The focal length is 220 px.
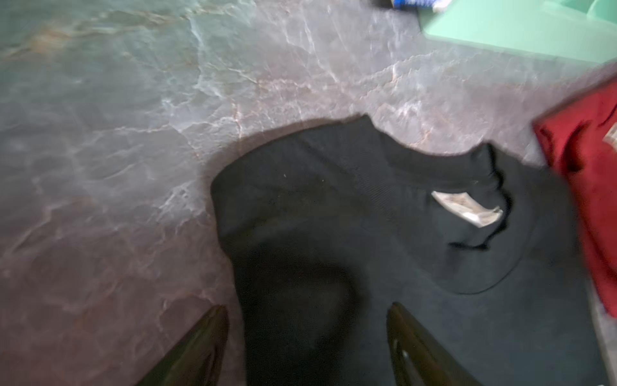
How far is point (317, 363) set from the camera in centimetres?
10.9

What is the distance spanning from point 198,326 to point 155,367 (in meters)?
0.02

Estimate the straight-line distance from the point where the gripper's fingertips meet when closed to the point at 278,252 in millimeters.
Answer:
31

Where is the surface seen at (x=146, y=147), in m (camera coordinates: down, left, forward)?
(-0.020, 0.077, 0.105)

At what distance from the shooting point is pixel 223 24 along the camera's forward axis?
0.417ft

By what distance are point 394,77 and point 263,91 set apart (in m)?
0.10

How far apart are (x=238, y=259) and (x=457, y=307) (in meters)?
0.14

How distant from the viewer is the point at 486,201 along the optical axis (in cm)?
17.1

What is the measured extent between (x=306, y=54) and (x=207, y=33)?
60 millimetres

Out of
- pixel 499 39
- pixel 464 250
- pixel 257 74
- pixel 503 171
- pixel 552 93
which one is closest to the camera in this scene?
pixel 257 74

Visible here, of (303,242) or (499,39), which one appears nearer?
(303,242)

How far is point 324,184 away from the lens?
13.0cm

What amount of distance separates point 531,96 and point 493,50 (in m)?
0.06

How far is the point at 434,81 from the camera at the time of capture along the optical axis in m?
0.18

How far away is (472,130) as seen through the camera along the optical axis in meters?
0.19

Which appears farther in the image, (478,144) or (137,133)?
(478,144)

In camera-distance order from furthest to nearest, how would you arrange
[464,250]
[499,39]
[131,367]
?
[499,39] > [464,250] > [131,367]

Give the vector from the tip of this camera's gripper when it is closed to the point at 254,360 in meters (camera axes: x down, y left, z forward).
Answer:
(0.025, 0.025, 0.008)

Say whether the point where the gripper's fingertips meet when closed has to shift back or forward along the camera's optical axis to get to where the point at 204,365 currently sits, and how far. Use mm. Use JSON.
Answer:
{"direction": "back", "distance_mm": 17}

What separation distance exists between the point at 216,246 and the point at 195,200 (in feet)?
0.08

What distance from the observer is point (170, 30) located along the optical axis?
0.383ft

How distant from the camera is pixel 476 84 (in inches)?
7.83

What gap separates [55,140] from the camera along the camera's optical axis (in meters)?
0.09

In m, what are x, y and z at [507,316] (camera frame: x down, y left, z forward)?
(0.084, -0.145, 0.155)

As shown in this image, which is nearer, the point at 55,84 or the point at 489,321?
the point at 55,84

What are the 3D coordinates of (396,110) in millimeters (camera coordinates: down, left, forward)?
(-57, -67, 161)

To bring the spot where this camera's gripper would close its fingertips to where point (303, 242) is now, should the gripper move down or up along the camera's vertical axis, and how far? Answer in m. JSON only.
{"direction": "up", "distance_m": 0.025}
